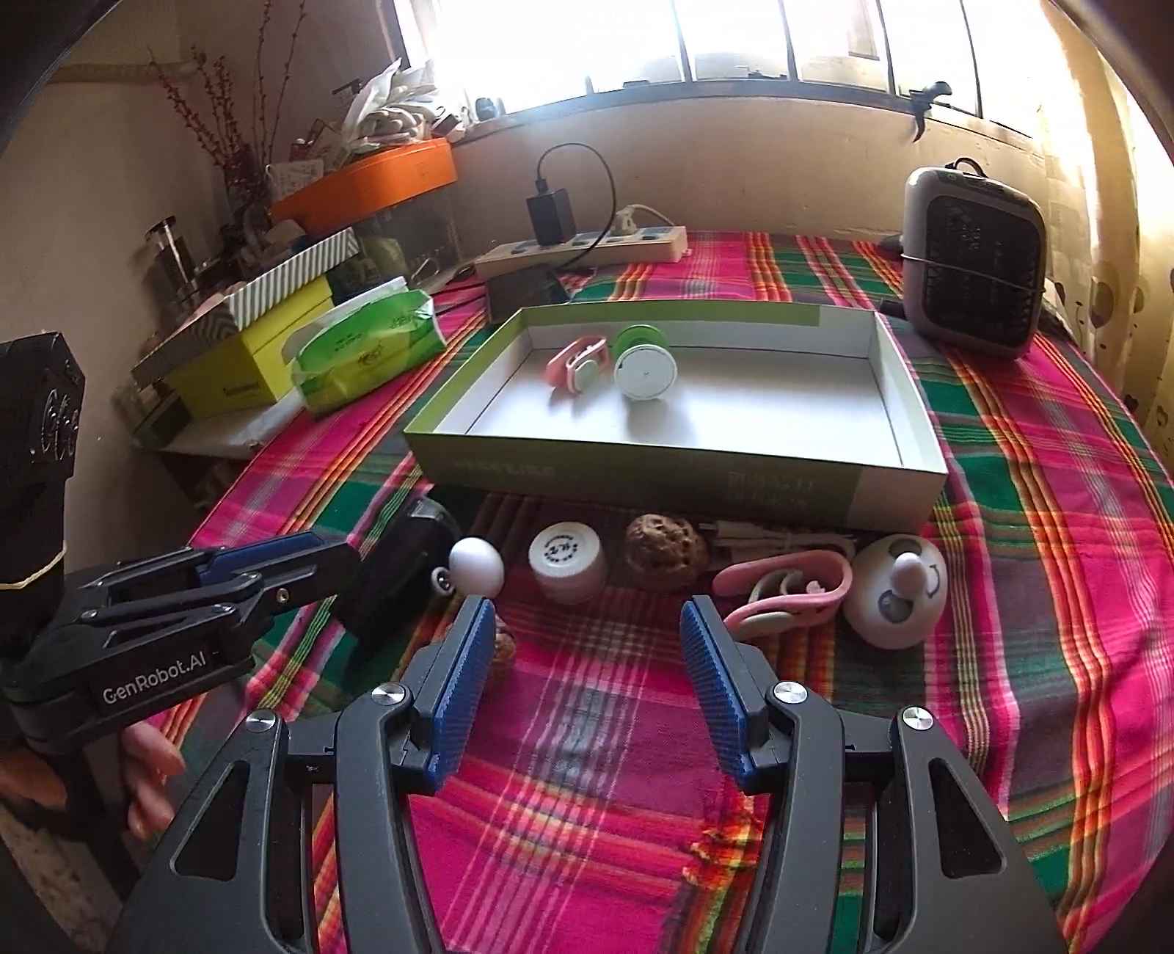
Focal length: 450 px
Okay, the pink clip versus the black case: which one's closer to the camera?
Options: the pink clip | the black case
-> the black case
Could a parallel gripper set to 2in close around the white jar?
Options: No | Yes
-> Yes
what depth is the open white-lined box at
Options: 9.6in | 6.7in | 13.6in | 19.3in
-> 6.7in
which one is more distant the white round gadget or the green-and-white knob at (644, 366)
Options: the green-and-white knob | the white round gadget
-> the green-and-white knob
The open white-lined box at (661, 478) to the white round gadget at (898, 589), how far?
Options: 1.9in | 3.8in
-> 3.8in
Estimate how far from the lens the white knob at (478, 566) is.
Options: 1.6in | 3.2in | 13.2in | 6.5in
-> 6.5in
